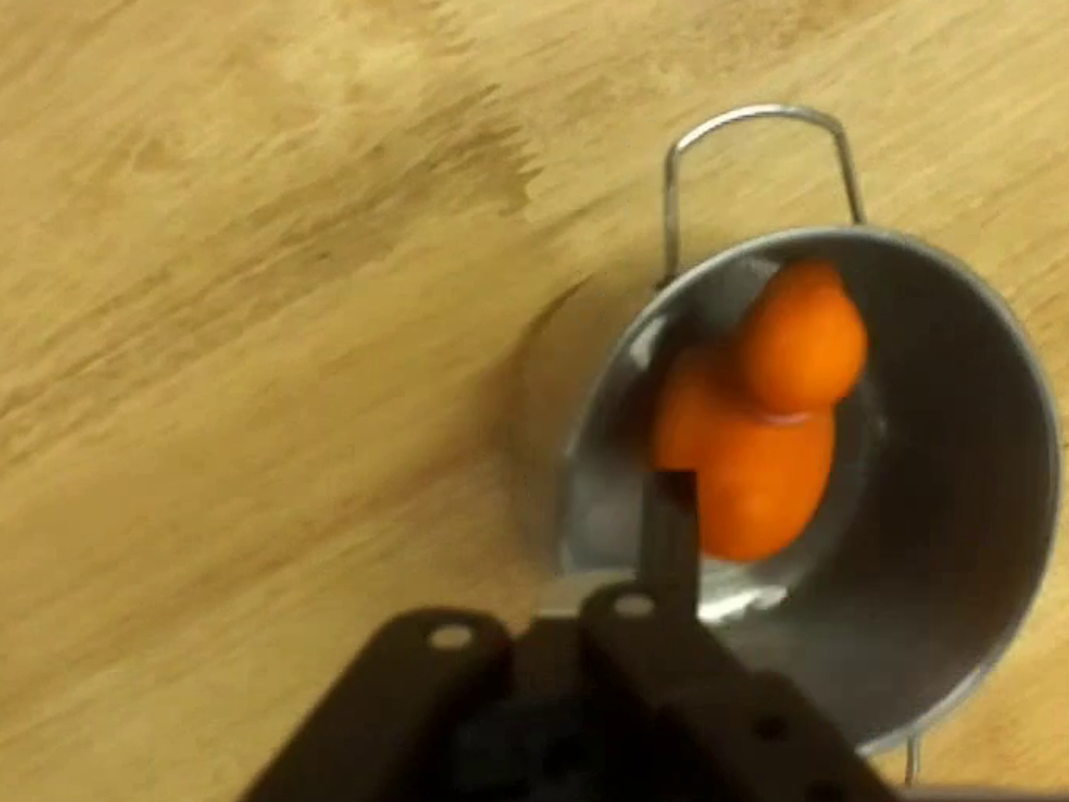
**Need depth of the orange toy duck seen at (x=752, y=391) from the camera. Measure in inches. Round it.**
Maybe 8 inches.

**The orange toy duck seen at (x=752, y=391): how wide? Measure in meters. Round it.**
Roughly 0.03 meters.

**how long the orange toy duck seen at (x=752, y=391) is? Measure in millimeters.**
58 millimeters end to end.

